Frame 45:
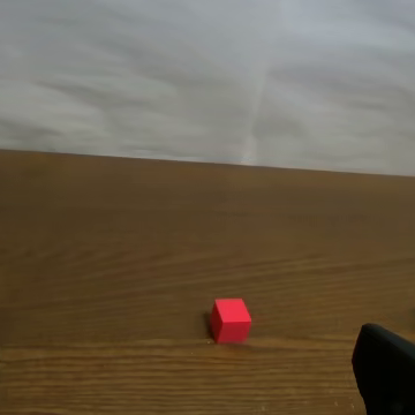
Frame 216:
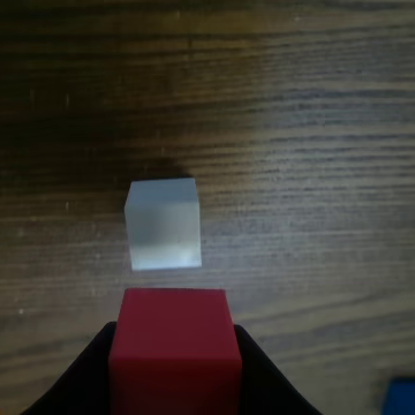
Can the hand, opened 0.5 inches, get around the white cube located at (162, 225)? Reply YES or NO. NO
